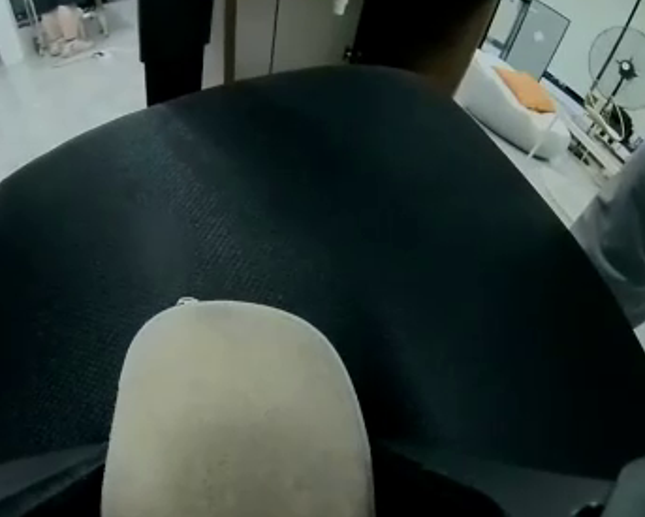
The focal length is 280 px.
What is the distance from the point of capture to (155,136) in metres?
0.165

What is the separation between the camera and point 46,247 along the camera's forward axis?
0.114 meters

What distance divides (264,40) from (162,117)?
86.0cm

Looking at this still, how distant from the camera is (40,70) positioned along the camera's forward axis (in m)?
1.317

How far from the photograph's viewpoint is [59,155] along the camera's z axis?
14.6cm

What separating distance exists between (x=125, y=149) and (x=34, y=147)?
1.281 metres

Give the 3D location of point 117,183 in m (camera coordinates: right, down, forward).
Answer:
(-0.120, -0.051, 0.142)

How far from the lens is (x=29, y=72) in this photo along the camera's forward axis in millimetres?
1298

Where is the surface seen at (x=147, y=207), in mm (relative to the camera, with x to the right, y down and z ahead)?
(-95, -31, 137)

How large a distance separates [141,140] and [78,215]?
0.069 m

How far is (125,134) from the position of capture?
0.533ft

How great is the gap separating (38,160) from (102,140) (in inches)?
2.22

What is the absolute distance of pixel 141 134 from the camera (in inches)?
6.46

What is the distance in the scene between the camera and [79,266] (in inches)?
4.48

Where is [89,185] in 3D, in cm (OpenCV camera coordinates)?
(-14.1, -5.3, 13.8)

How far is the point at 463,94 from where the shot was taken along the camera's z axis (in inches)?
74.96

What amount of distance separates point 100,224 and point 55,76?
2.348 meters
